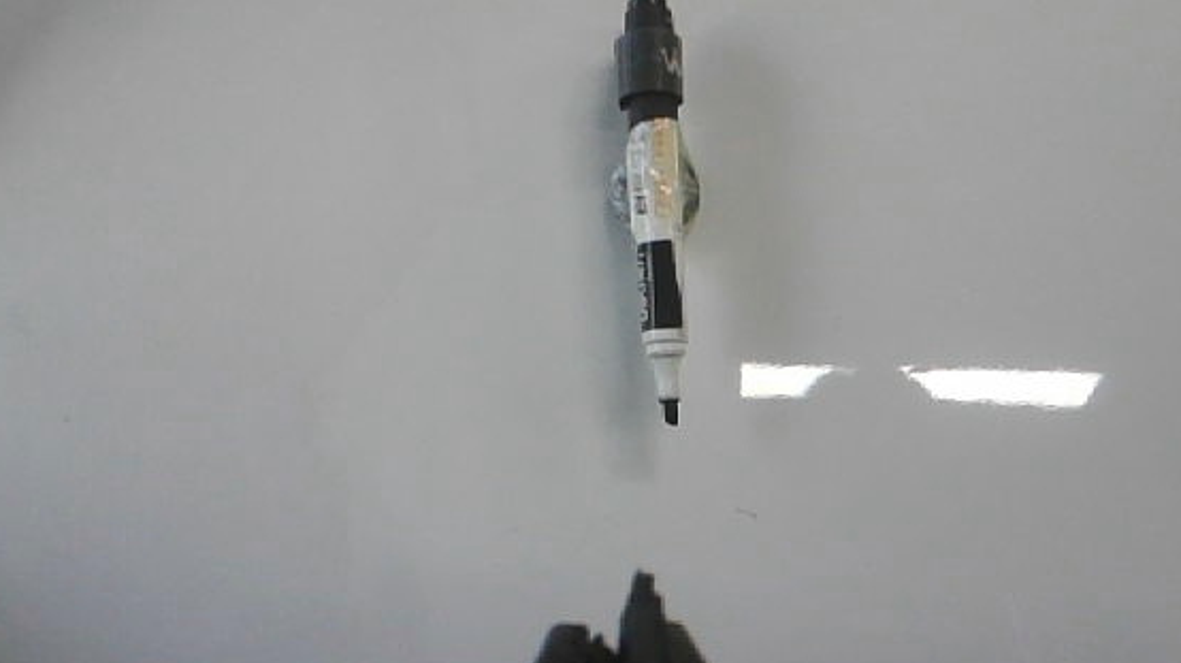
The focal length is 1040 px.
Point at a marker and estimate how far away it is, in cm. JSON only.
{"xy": [651, 47], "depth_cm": 33.1}
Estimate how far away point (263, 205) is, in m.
0.360
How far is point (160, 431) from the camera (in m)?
0.360
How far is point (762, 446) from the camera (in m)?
0.351
